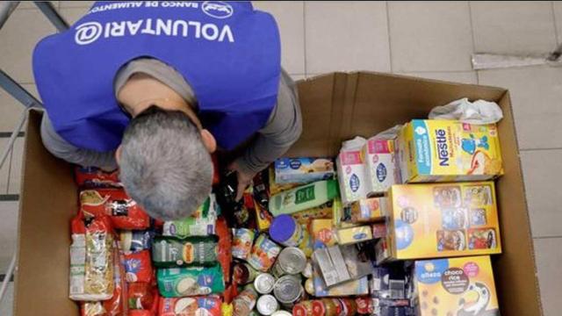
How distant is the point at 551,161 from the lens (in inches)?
71.5

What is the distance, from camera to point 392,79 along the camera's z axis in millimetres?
1433

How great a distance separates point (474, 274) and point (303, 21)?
1.20m

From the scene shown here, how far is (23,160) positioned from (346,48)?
4.24 feet

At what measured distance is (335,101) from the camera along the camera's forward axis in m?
1.55

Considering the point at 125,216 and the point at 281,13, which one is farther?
the point at 281,13

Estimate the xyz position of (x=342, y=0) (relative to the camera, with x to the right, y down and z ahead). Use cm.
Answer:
(25, -64, 221)

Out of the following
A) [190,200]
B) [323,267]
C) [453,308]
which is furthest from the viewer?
[323,267]

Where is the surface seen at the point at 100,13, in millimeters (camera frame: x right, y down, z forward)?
(-357, -286, 1087)

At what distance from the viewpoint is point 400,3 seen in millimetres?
2215

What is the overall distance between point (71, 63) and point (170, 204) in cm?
35

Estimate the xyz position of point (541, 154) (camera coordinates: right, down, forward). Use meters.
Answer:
(0.91, -0.01, 1.91)

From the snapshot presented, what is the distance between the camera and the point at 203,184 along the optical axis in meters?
0.95

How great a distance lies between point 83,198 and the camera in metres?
1.57

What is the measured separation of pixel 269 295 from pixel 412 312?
0.42 metres

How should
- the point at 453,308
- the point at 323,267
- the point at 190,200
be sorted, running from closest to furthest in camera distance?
the point at 190,200, the point at 453,308, the point at 323,267

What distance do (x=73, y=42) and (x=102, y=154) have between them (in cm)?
33

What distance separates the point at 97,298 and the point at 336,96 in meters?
0.85

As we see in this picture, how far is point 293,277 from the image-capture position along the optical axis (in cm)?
170

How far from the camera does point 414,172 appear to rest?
142 cm

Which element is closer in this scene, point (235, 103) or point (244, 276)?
point (235, 103)

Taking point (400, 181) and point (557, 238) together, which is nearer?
point (400, 181)

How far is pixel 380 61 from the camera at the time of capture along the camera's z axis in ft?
7.01
